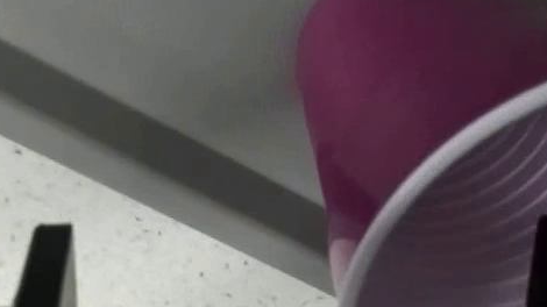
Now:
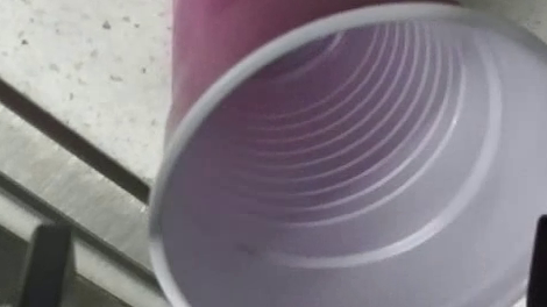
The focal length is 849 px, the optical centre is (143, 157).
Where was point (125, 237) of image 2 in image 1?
out of view
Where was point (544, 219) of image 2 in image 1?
on the gripper
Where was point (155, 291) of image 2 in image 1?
out of view
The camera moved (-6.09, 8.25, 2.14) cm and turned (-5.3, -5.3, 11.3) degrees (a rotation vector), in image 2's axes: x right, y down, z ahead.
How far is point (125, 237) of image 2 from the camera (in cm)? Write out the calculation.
In image 1: out of view, so can't triangulate
Depth by eye ≈ 32.1 cm
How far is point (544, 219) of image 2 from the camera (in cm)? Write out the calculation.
In image 1: it moves with the camera, so can't triangulate
Depth by eye ≈ 15.4 cm
